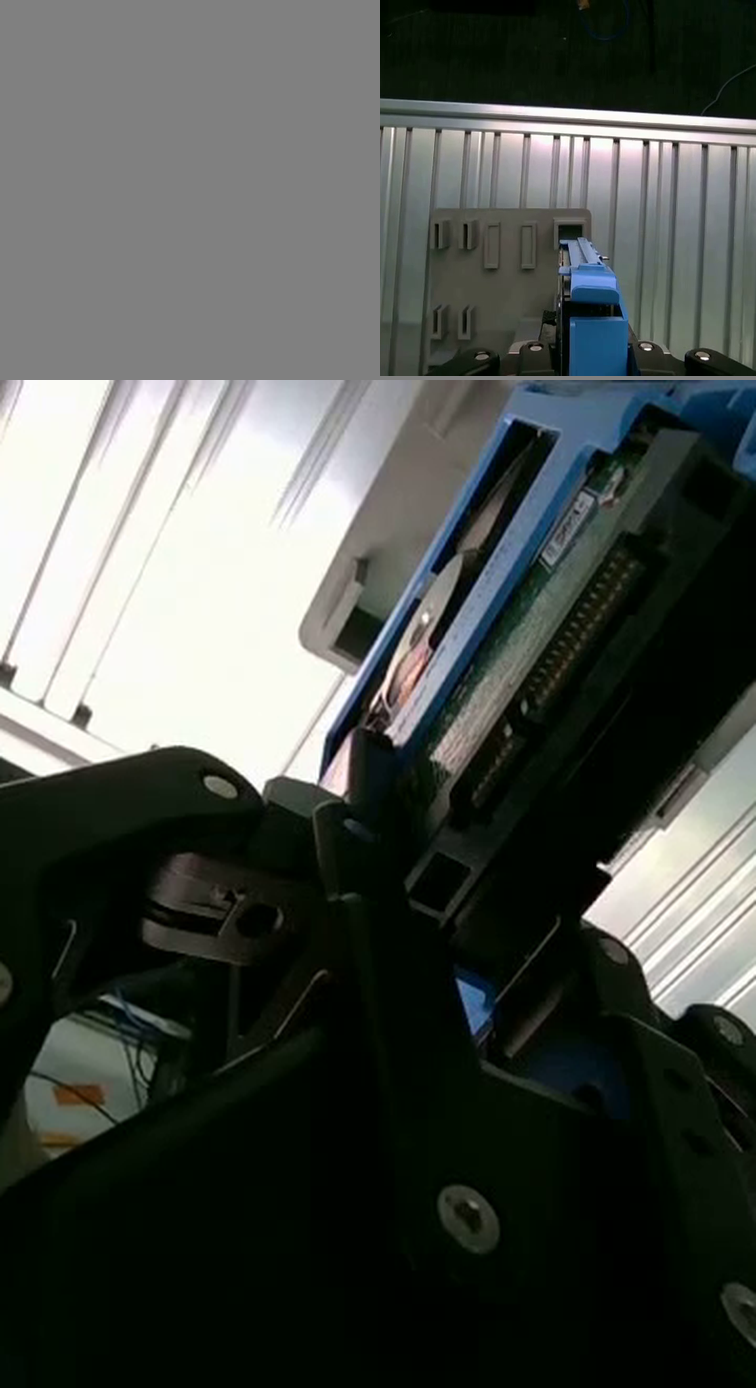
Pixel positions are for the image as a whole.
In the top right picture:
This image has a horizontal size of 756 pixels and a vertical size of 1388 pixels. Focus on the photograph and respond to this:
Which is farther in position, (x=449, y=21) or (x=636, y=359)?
(x=449, y=21)

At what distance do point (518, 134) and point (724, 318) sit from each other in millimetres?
366

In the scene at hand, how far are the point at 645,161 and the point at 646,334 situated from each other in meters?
0.228

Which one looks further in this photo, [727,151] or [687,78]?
[687,78]

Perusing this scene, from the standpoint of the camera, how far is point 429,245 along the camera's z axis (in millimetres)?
404

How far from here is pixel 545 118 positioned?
415 mm

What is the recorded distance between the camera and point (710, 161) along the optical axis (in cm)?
41.3

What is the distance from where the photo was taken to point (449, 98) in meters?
1.219

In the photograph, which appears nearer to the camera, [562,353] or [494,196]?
[562,353]

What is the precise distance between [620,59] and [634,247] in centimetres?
100.9

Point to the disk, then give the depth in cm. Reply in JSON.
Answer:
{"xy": [590, 313], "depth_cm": 11.5}

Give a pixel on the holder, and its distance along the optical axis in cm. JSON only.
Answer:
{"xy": [511, 267], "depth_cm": 39.5}

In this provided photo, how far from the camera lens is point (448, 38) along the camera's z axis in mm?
1237

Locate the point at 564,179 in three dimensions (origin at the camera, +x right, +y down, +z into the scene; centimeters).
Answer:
(-0.5, -1.2, 41.0)

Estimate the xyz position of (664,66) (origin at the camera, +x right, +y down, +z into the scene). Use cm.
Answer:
(38.0, -47.9, 122.1)

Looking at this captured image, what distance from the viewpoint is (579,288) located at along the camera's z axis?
4.43 inches

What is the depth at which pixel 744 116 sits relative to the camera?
1.214 metres

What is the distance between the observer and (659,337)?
0.402 meters

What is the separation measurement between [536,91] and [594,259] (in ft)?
3.744
